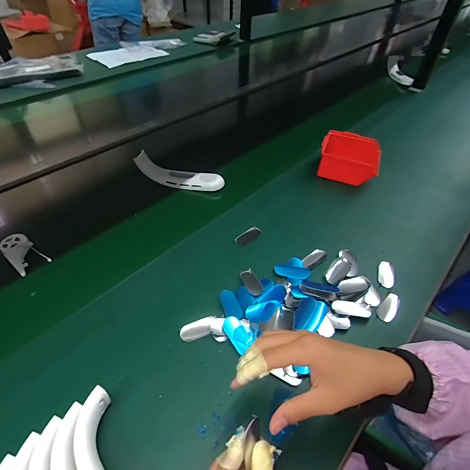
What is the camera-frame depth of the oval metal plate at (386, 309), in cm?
48.6
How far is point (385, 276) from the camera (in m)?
0.531
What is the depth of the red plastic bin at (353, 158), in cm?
73.4
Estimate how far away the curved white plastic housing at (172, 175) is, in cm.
69.6
